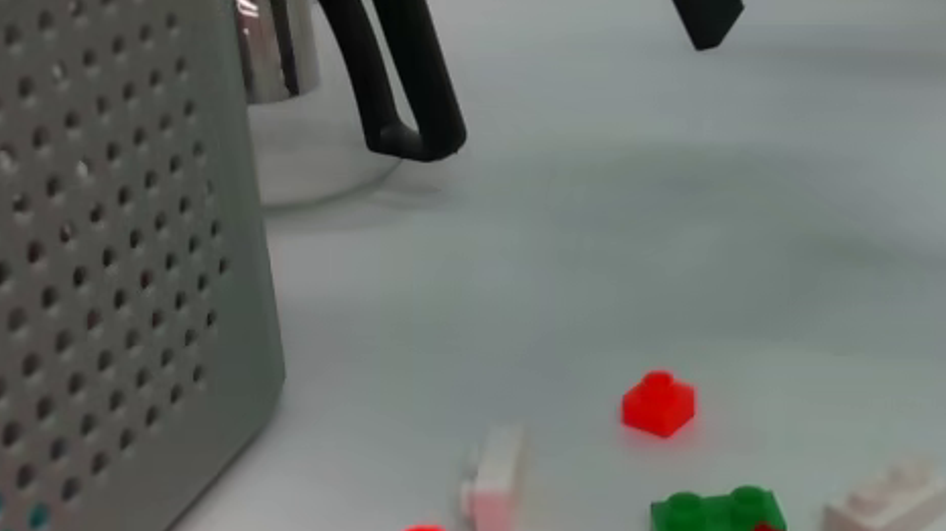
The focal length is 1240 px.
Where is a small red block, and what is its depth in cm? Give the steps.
Position in the image: (660, 403)
Endpoints: (627, 393), (695, 414)
Size in the image = √((695 − 627)² + (414 − 393)²) = 71 px
True size ≈ 2.1 cm
Distance = focal length × true size ÷ size in the image = 1240 × 2.1 ÷ 71 = 36.7 cm
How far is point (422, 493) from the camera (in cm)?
33.4
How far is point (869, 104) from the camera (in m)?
0.595
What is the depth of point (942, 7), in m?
0.737
